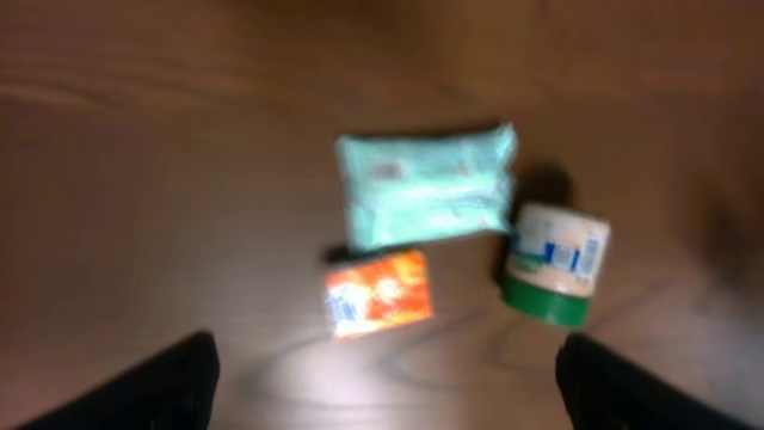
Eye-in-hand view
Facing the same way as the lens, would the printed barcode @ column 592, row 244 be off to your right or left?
right
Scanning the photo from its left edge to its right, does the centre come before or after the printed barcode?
before
